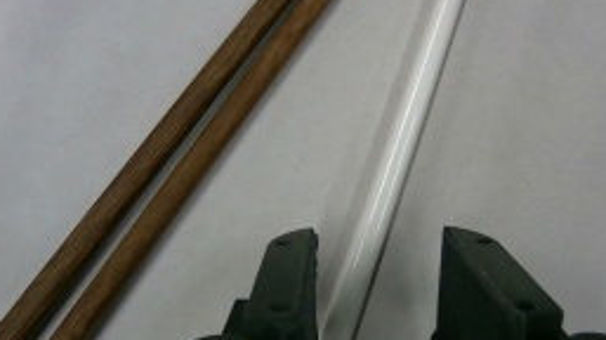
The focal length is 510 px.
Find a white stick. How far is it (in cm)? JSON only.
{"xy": [376, 197], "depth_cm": 12.0}
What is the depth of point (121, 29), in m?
0.119
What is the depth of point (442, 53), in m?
0.120
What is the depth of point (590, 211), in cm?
12.0
